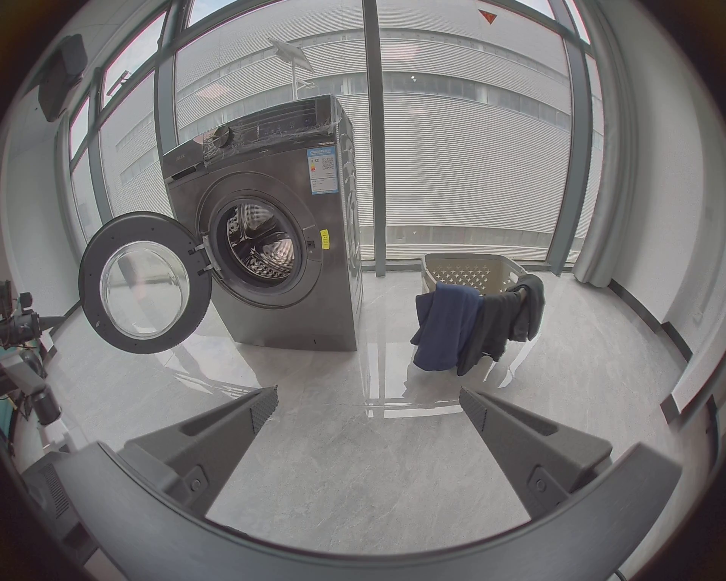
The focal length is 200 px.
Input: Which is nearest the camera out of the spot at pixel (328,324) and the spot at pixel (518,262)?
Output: spot at pixel (328,324)
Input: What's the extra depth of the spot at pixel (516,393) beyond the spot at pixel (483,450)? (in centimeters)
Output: 12.7
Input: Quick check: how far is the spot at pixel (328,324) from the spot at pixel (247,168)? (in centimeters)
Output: 54.6
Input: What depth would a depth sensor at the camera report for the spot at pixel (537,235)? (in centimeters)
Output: 121.5
